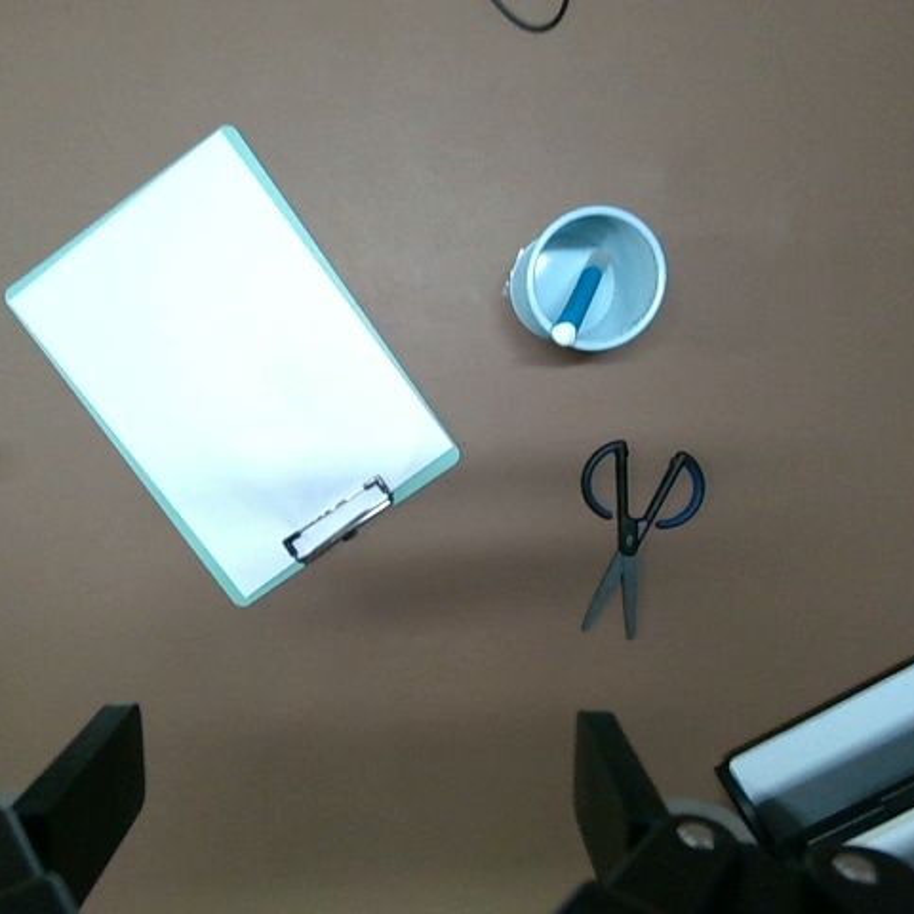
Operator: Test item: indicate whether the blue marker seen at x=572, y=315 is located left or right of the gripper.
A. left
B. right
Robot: B. right
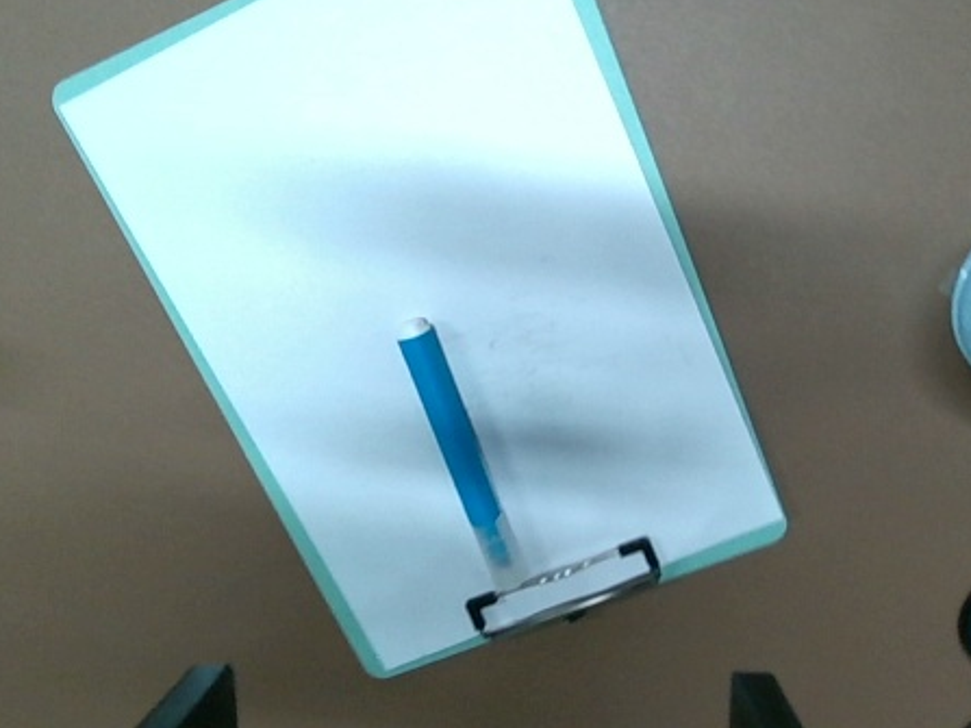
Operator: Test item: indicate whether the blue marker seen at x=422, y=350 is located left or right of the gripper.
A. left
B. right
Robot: A. left
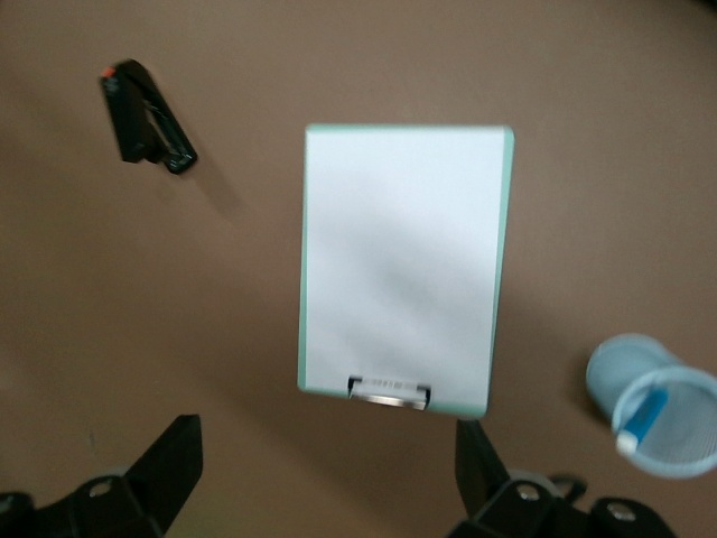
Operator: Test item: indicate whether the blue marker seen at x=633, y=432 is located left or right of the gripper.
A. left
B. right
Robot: B. right
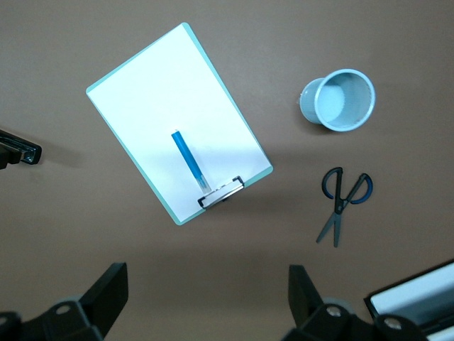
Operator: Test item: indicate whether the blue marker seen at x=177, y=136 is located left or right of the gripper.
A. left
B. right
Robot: A. left
